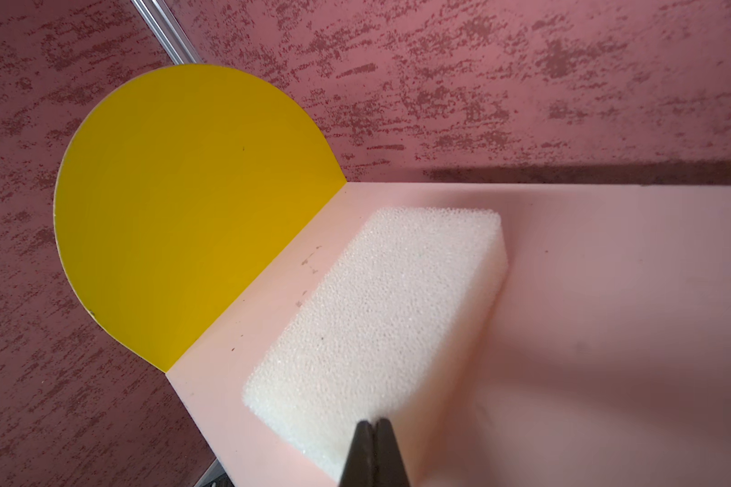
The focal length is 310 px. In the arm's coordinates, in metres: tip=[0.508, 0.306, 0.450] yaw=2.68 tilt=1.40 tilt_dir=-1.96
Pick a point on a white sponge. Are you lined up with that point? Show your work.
White sponge: at (369, 355)
Going straight down, the gripper lands at: (392, 471)
Gap right in the picture: about 0.003 m
Gap up in the picture: about 0.028 m
Picture right, in the arm's axes = (cos(yaw), sin(yaw)) = (cos(2.68), sin(2.68)) = (-0.895, 0.445)
Picture up, in the arm's axes = (-sin(yaw), cos(yaw)) = (-0.445, -0.895)
Move = gap right * picture right + gap up * picture up = 0.003 * (-0.895, 0.445) + 0.028 * (-0.445, -0.895) = (-0.015, -0.024) m
Goal = tip + move = (0.508, 0.306) + (-0.015, -0.024) = (0.493, 0.282) m
Distance to move = sqrt((-0.015)^2 + (-0.024)^2) = 0.028 m
Lined up (within 0.02 m)? 0.028 >= 0.02, so no
